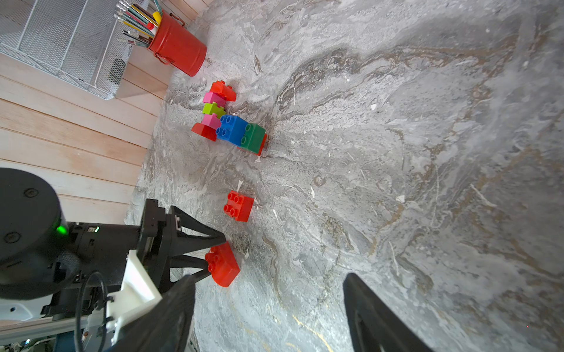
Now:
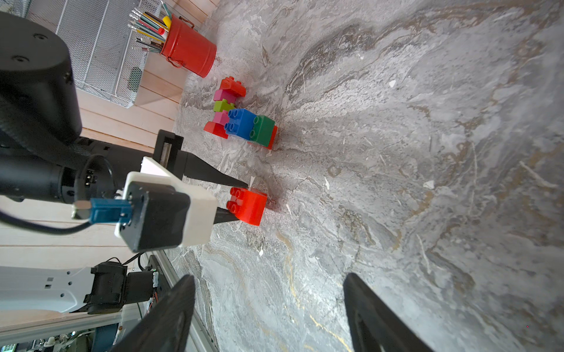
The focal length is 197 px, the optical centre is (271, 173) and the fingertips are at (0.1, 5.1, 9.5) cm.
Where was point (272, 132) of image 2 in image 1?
[263, 140]
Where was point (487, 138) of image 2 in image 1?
[447, 163]
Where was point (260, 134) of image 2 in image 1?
[250, 142]
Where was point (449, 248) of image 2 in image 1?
[415, 254]
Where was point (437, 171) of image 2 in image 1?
[407, 187]
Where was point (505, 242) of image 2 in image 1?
[457, 250]
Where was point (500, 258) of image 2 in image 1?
[453, 263]
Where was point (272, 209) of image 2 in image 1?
[259, 214]
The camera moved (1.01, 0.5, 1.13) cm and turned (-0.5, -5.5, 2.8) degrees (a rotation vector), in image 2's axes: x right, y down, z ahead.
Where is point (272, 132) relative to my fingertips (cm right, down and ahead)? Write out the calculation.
Same point in image 1: (263, 140)
Lens distortion: small
Without the rotation = (263, 140) rotated by (0.5, 5.5, -2.8) degrees = (280, 138)
Disparity in x = 280 - 272 = 8 px, too small to triangulate
Depth by eye ~ 25.4 cm
Right of the camera ~ 0.2 cm
Down from the camera ~ -4.9 cm
Offset = (right, down, depth) - fingertips = (0.2, -4.9, 25.4) - (0.1, 5.1, 9.5) = (0.1, -10.0, 15.9) cm
Between the fingers? no
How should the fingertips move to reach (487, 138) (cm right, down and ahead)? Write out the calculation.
Same point in image 1: (447, 163)
Lens distortion: small, but non-square pixels can throw off triangulation
Depth by eye ~ 12.2 cm
Right of the camera ~ 13.5 cm
Down from the camera ~ -2.0 cm
Offset = (right, down, depth) - fingertips = (13.5, -2.0, 12.2) - (0.1, 5.1, 9.5) = (13.4, -7.1, 2.7) cm
Between the fingers? no
